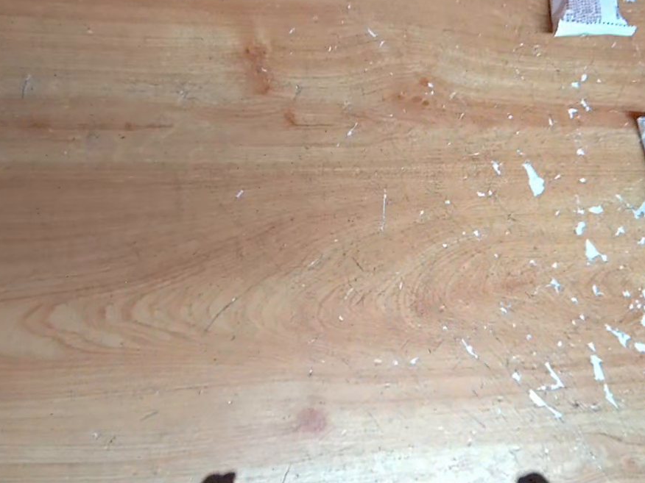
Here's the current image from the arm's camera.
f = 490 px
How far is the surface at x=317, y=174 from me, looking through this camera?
About 25.5 centimeters from the camera.
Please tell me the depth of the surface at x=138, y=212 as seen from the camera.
Maybe 23.9 centimeters.
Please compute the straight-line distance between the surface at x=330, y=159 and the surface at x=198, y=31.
Around 8.8 centimeters, point to point.
